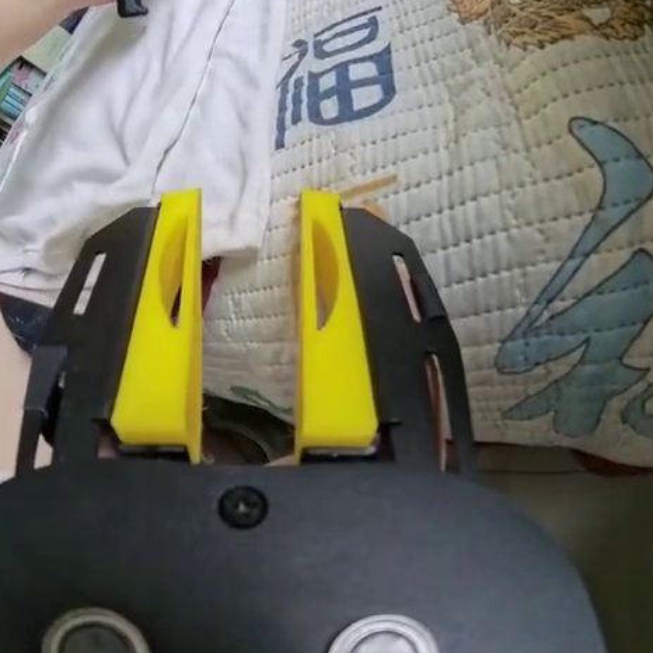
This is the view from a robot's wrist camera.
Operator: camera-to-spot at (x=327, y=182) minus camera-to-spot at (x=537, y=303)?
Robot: Around 5.5 cm.
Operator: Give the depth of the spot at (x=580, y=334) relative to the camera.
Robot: Around 16.5 cm.
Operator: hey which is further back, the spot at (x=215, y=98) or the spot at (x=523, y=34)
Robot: The spot at (x=215, y=98).
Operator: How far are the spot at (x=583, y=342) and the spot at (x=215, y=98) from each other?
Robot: Around 30.4 cm.
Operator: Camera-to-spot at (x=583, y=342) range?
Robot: Around 16.5 cm.
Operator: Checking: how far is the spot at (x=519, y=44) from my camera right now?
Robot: Around 17.2 cm.
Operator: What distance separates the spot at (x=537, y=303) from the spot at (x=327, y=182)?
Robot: Around 13.7 cm.
